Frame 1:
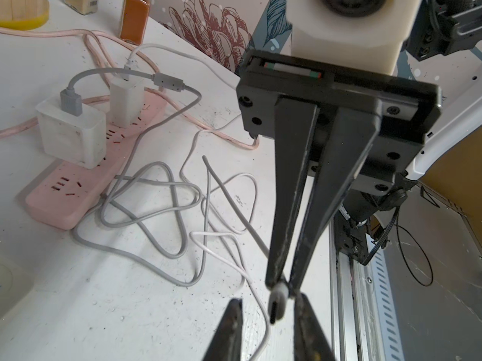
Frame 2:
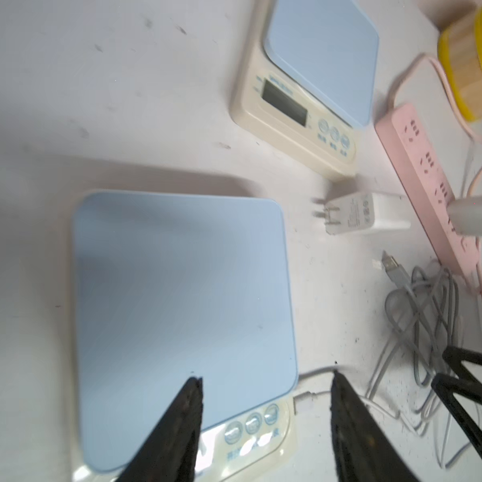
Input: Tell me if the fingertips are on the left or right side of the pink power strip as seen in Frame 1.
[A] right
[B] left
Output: A
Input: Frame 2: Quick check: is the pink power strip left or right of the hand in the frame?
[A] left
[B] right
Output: B
